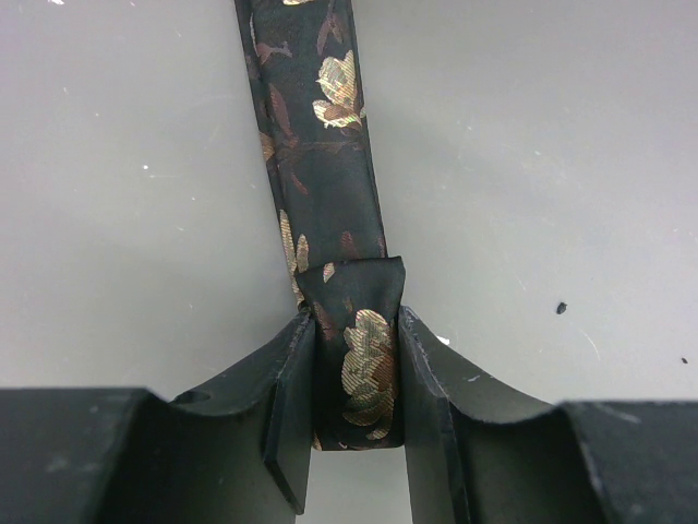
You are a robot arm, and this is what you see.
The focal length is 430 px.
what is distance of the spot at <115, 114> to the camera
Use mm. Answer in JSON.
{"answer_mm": 153}

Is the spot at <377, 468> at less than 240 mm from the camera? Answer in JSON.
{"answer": true}

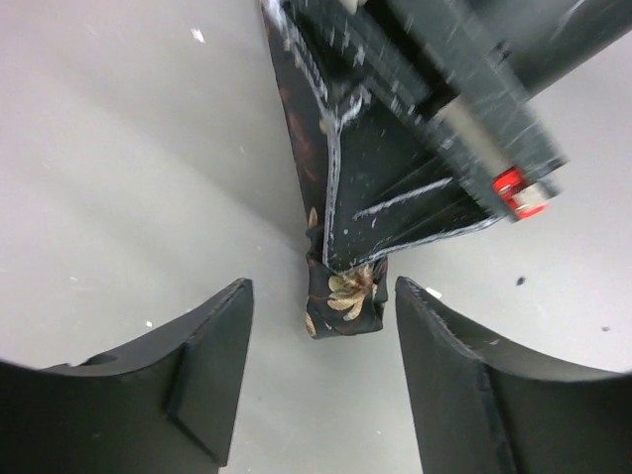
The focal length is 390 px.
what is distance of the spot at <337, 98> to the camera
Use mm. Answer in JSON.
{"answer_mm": 116}

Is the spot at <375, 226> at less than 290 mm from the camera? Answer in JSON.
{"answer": true}

